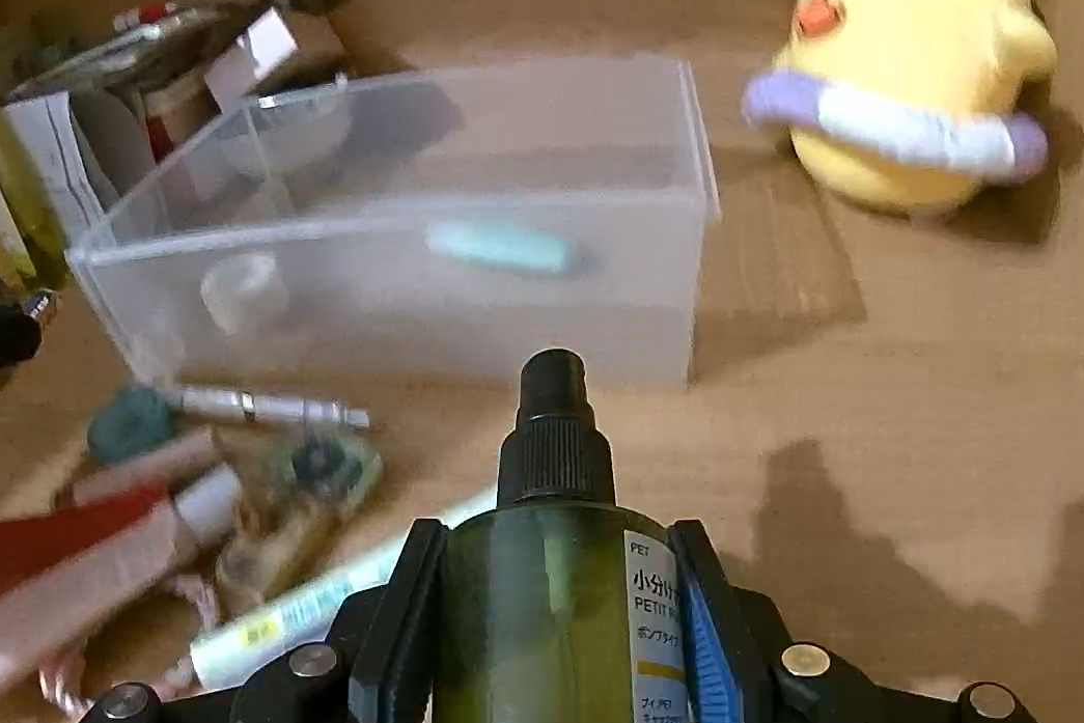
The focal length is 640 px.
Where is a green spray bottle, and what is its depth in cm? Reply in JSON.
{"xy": [552, 627], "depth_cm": 8.5}
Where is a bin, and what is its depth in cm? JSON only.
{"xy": [397, 273], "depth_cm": 20.6}
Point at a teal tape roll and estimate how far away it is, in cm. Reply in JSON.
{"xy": [133, 421], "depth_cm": 22.6}
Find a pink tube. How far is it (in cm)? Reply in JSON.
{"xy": [77, 607], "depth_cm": 15.3}
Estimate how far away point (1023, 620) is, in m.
0.143
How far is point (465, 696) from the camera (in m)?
0.082
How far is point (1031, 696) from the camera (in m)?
0.126
